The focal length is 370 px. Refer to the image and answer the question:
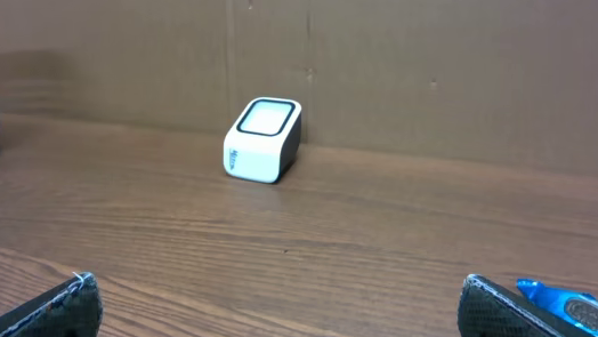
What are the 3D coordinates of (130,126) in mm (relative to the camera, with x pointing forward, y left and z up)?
(749, 352, 88)

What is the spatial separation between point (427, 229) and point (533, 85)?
0.914 ft

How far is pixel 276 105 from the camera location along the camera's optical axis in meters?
0.571

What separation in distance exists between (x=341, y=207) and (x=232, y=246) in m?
0.150

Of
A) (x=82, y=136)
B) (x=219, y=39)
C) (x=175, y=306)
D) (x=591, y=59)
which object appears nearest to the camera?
(x=175, y=306)

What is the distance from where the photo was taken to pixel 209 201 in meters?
0.487

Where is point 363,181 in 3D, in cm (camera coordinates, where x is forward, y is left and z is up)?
(53.8, -9.1, -1.8)

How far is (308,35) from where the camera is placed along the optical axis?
58.8 centimetres

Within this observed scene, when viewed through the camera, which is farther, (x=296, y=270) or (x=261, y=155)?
(x=261, y=155)

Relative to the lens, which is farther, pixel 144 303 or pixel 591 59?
pixel 591 59

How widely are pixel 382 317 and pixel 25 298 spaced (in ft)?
1.073

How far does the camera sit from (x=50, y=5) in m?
0.695

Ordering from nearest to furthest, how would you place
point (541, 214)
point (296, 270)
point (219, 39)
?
point (296, 270) < point (541, 214) < point (219, 39)

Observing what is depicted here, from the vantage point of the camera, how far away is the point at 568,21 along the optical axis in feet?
1.617

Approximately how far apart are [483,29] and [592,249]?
306 mm

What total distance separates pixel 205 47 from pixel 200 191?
28.2 centimetres

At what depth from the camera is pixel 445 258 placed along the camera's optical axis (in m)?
0.390

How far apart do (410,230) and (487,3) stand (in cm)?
32.9

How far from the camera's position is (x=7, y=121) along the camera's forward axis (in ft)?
2.541

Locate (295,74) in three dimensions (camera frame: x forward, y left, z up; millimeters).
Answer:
(621, 7, 158)

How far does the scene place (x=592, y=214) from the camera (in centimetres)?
46.7

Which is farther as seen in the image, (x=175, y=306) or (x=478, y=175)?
(x=478, y=175)

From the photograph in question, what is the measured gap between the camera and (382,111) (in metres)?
0.606
